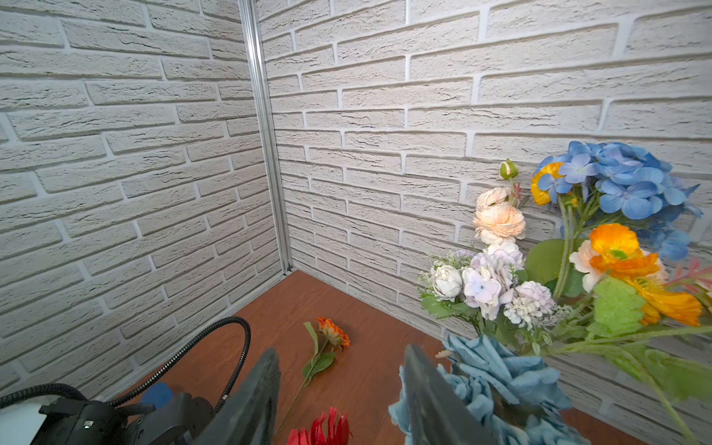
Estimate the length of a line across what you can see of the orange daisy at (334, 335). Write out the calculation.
Physical size ≈ 10.2 cm
Opposite edges: (317, 318), (346, 346)
Apparent size = √((346 - 317)² + (346 - 318)²) = 40 px
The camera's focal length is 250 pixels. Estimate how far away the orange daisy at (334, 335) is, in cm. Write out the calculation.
Distance from the camera = focal length × physical size / apparent size = 250 × 10.2 / 40 = 63.8 cm
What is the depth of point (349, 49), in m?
0.578
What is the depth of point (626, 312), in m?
0.228
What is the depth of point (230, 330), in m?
0.725
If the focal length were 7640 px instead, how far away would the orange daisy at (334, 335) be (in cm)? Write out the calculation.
Distance from the camera = focal length × physical size / apparent size = 7640 × 10.2 / 40 = 1948.2 cm
